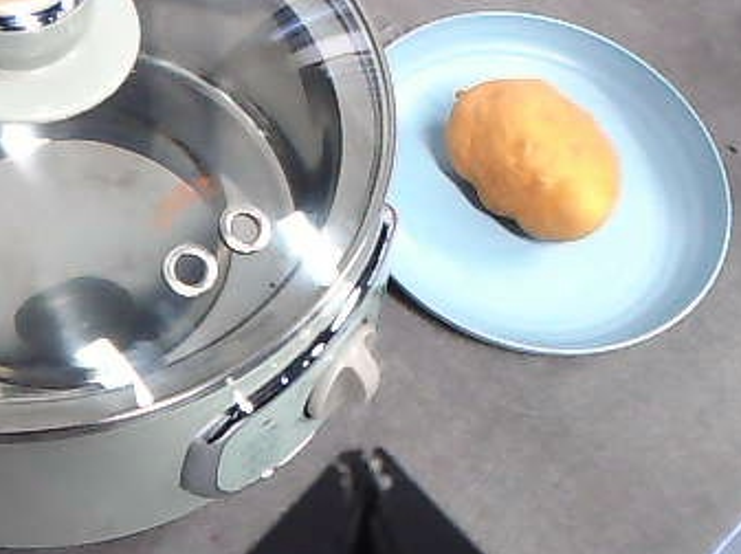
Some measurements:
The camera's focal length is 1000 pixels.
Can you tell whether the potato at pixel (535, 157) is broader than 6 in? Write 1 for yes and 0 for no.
0
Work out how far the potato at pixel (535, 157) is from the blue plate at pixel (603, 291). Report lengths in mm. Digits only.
79
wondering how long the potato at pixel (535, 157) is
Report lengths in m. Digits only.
0.091
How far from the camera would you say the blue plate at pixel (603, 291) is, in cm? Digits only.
48.9
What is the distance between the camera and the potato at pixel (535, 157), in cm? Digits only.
45.9
